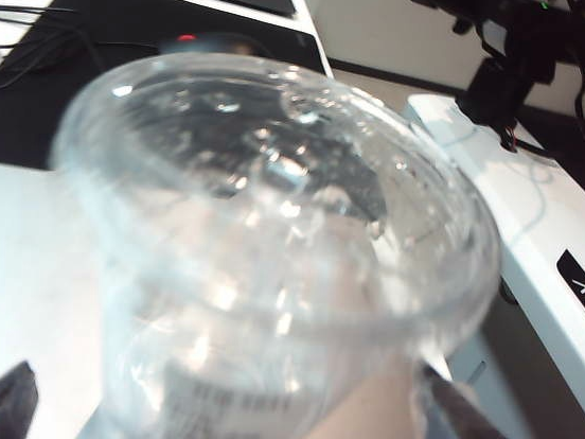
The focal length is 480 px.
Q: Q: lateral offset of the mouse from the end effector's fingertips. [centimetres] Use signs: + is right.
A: -5.8
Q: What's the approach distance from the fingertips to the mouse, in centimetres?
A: 37.3
